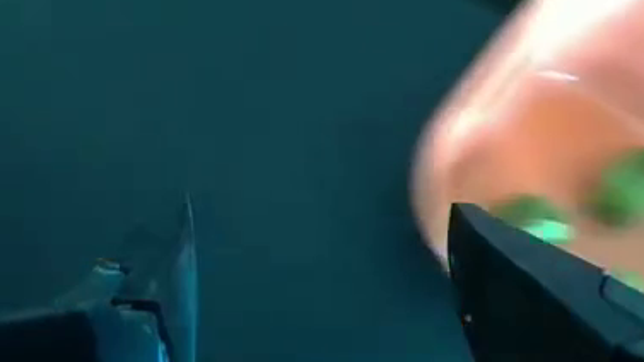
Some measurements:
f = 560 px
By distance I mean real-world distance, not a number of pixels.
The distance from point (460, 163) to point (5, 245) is twenty-two centimetres.
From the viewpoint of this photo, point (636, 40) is twenty-five centimetres away.
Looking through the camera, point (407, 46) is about twenty-nine centimetres away.
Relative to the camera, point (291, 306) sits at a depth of twenty-five centimetres.
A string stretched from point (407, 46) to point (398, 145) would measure six centimetres.
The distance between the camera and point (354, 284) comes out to twenty-five centimetres.
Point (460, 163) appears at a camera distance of twenty-seven centimetres.
